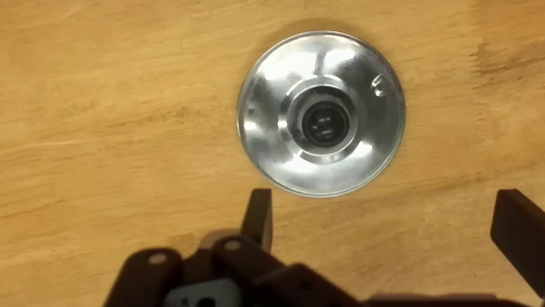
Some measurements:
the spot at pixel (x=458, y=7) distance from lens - 21.7 cm
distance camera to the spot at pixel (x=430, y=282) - 26.2 cm
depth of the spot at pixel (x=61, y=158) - 25.4 cm
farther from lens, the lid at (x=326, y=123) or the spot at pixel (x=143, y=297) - The lid at (x=326, y=123)
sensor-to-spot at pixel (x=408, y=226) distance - 25.3 cm
